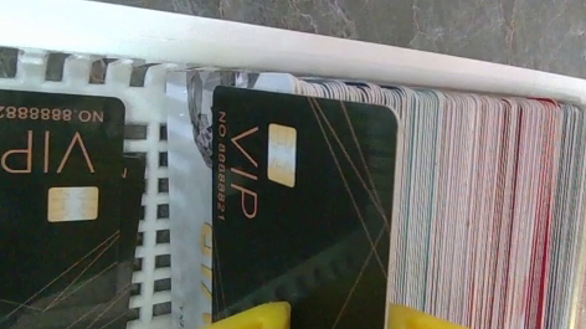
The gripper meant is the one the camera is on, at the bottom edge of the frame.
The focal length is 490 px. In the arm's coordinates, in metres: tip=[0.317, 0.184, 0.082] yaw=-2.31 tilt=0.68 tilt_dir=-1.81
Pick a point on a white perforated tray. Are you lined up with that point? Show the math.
White perforated tray: pixel (304, 47)
Spot straight below the gripper: (337, 326)
Offset right in the image ≈ 0.007 m, after correcting for the viewing angle (in raw pixels, the point is left of the landing spot)
Offset up in the image ≈ 0.054 m
Image right, in the arm's axes = (cos(yaw), sin(yaw)) = (cos(-2.31), sin(-2.31)) = (-0.674, -0.739)
Image up, in the arm's axes = (-sin(yaw), cos(yaw)) = (0.739, -0.674)
Move = offset right × image right + offset up × image up = 0.007 × (-0.674, -0.739) + 0.054 × (0.739, -0.674) = (0.035, -0.042) m
New position = tip + move = (0.317, 0.184) + (0.035, -0.042) = (0.352, 0.142) m
Distance to move = √(0.035² + (-0.042)²) = 0.055 m
Lined up (within 0.02 m)? 0.055 ≥ 0.02, so no
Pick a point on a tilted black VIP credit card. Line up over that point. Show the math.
Tilted black VIP credit card: pixel (304, 185)
Spot straight below the gripper: (337, 326)
Offset right in the image ≈ -0.006 m
Offset up in the image ≈ 0.029 m
Image right, in the arm's axes = (cos(yaw), sin(yaw)) = (cos(-2.31), sin(-2.31)) = (-0.674, -0.739)
Image up, in the arm's axes = (-sin(yaw), cos(yaw)) = (0.739, -0.674)
Move = offset right × image right + offset up × image up = -0.006 × (-0.674, -0.739) + 0.029 × (0.739, -0.674) = (0.025, -0.015) m
New position = tip + move = (0.317, 0.184) + (0.025, -0.015) = (0.342, 0.169) m
Distance to move = √(0.025² + (-0.015)²) = 0.029 m
Lined up already (within 0.02 m)? 0.029 ≥ 0.02, so no
